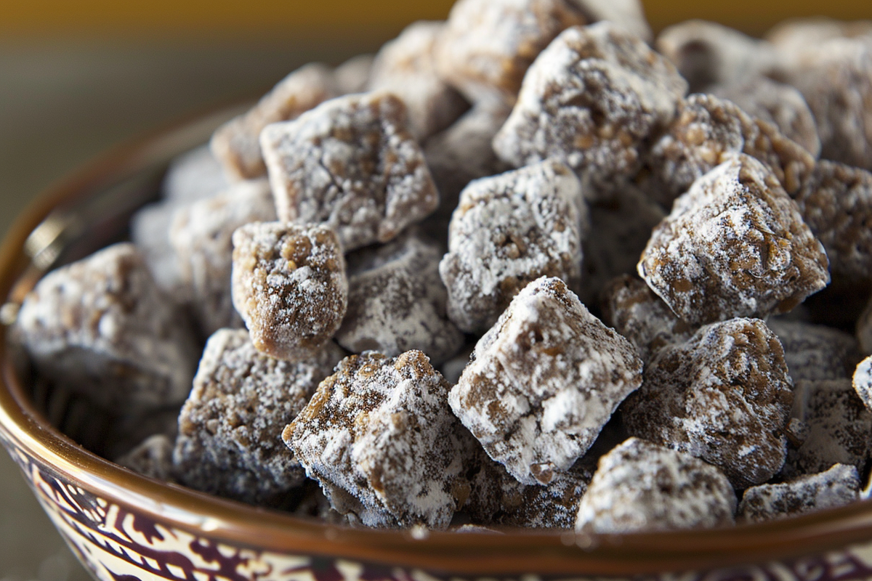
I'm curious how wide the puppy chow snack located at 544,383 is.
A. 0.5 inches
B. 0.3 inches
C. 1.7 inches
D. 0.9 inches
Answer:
D
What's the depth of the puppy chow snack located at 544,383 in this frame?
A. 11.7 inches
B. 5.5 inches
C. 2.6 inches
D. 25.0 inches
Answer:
B
